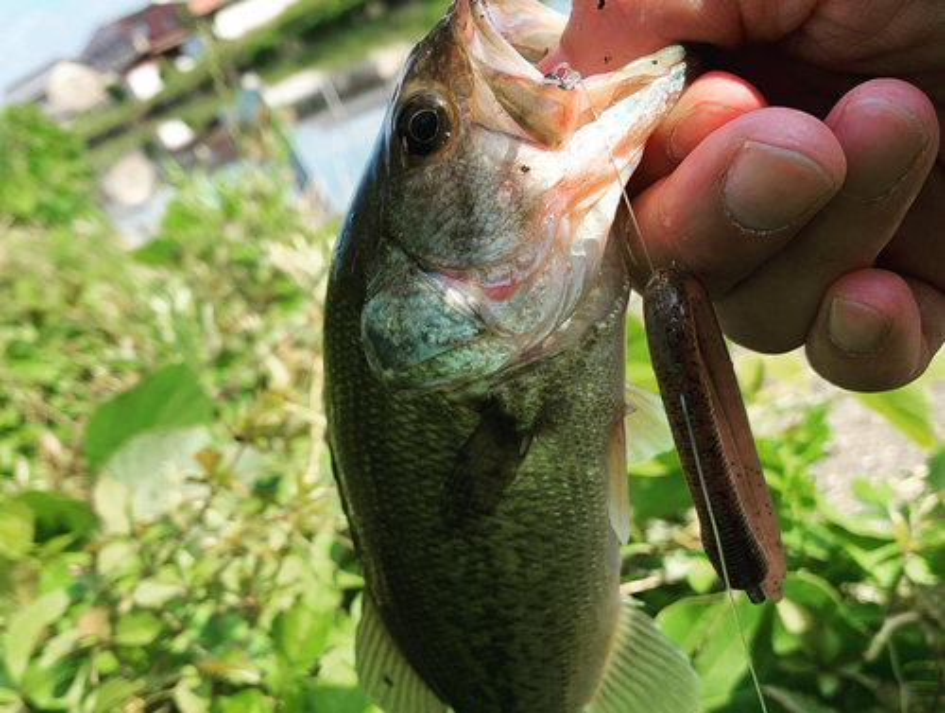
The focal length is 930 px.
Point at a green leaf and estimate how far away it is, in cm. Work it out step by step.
Pixel: (146, 413)
Edge pixels: (85, 443), (199, 384)
Size in pixels = √((199 − 85)² + (443 − 384)²) = 128 px
Real size ≈ 6.0 cm
Distance = focal length × real size ÷ size in pixels = 930 × 6.0 ÷ 128 = 43.6 cm
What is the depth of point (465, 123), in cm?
24.8
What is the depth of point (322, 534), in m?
0.39
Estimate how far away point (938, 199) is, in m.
0.29
